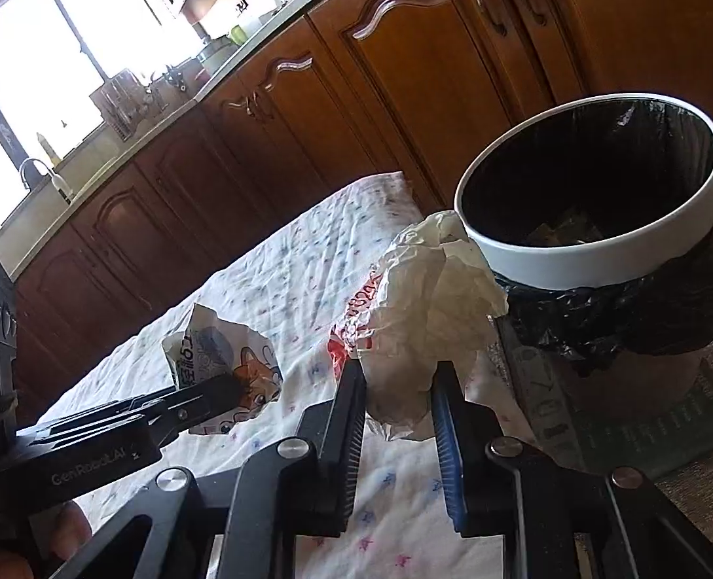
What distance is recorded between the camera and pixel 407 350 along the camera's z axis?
12.2cm

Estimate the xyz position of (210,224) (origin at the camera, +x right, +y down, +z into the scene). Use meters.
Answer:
(-0.629, -0.269, 1.634)

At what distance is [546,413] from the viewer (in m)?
0.375

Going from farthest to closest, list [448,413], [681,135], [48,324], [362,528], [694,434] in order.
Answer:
[48,324] → [694,434] → [681,135] → [362,528] → [448,413]

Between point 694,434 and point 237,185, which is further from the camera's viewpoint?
point 237,185

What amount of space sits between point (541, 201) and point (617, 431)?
235mm

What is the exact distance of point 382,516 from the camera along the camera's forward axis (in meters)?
0.173

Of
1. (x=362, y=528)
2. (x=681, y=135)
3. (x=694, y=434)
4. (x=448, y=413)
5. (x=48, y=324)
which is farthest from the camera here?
(x=48, y=324)

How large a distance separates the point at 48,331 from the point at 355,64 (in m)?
1.548

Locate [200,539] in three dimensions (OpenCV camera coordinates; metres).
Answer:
(-0.031, 0.048, 0.062)

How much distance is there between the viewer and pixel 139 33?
5.792 ft

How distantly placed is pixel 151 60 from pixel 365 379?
2.441 meters

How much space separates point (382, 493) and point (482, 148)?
2.435 ft

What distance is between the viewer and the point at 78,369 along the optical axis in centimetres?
141.2

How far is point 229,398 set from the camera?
188mm

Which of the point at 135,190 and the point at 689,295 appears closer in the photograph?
the point at 689,295

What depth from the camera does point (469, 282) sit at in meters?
0.133

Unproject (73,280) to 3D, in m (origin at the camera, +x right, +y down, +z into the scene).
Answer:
(-1.165, -0.018, 1.351)

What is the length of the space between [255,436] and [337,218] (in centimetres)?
25.7

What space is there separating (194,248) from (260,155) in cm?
49.2

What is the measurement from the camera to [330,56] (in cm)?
82.2

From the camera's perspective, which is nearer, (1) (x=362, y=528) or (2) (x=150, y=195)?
(1) (x=362, y=528)

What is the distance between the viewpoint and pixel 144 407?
0.428ft
